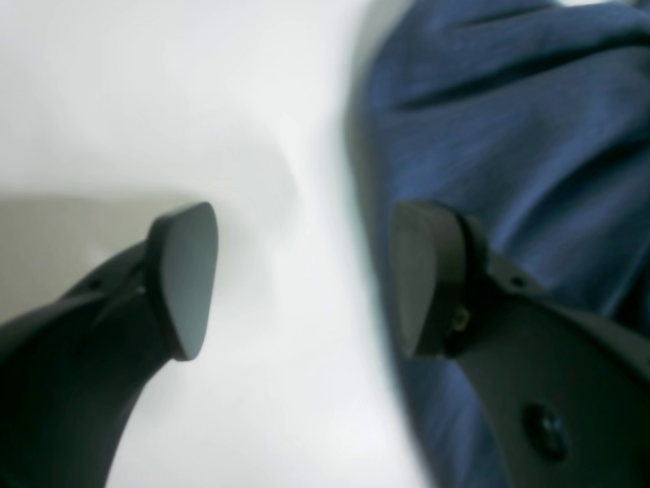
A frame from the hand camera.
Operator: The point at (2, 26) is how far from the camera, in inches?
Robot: 5.5 in.
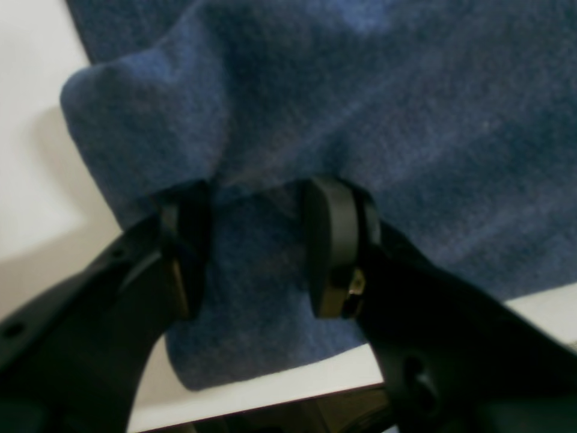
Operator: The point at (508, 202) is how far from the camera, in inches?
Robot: 4.6 in.
